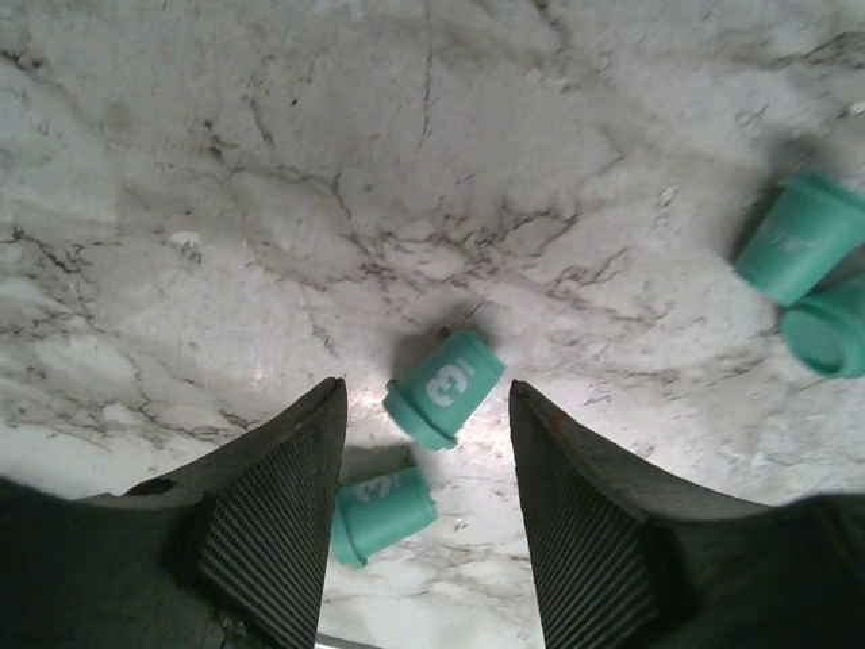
**How much reach is still needed along the approach axis to get level with the teal tapered plastic coffee capsule near (430, 402)?**
~1.0 in.

**Measure the sideways offset of the teal tapered plastic coffee capsule near (430, 402) from the jaws.**
Right 0.2 in.

